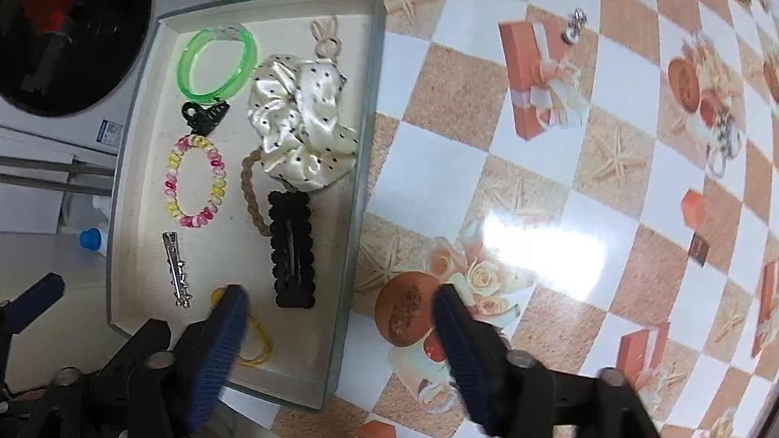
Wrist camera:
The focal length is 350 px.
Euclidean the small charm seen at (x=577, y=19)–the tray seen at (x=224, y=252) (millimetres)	337
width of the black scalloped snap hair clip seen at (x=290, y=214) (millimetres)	27
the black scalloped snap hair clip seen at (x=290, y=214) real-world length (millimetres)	79
